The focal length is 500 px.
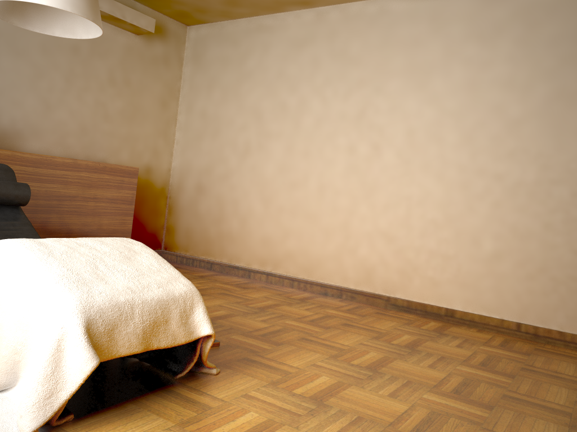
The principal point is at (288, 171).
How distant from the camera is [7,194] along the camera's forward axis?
264cm

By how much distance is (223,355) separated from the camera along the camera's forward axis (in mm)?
2328

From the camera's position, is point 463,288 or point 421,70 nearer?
point 463,288

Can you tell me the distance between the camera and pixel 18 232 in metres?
2.59

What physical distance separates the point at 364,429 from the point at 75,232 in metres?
2.88

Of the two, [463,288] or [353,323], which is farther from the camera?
[463,288]

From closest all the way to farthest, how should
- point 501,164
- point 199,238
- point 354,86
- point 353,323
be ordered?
1. point 353,323
2. point 501,164
3. point 354,86
4. point 199,238

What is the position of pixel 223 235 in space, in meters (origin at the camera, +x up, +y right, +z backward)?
(-0.61, -0.61, -4.74)

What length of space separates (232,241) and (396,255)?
1.61 meters

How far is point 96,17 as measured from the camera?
2103mm

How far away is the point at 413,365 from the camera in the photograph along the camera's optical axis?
247 centimetres

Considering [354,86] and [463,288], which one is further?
[354,86]

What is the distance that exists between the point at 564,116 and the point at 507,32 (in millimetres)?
722

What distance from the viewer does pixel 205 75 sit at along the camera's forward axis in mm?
5081

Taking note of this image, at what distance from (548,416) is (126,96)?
13.4ft

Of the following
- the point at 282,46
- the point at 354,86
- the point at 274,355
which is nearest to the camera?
the point at 274,355

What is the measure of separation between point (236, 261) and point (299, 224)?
2.53 feet

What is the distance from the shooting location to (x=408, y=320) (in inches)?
137

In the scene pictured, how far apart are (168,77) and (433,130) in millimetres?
2772

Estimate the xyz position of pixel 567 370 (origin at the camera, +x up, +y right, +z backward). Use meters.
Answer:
(-1.06, 1.48, -2.65)

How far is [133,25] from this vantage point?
445 cm

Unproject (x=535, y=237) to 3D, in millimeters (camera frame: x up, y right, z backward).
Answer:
(-436, 1631, -3293)

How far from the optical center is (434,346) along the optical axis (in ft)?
9.36
